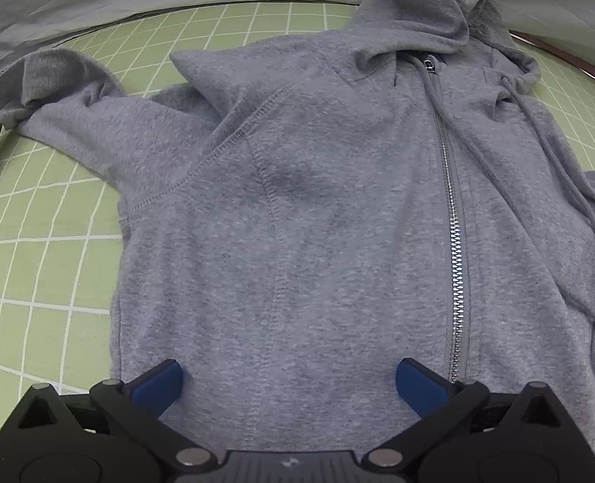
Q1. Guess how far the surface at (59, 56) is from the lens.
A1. 8.2 in

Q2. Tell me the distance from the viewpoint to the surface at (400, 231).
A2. 6.7 in

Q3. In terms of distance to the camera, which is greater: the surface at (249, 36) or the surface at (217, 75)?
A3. the surface at (249, 36)

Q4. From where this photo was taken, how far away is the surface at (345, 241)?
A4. 6.6 in

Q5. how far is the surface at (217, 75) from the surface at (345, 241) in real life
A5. 5.4 in

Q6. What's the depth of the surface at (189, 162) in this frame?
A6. 7.5 in

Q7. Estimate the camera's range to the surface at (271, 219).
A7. 6.7 in

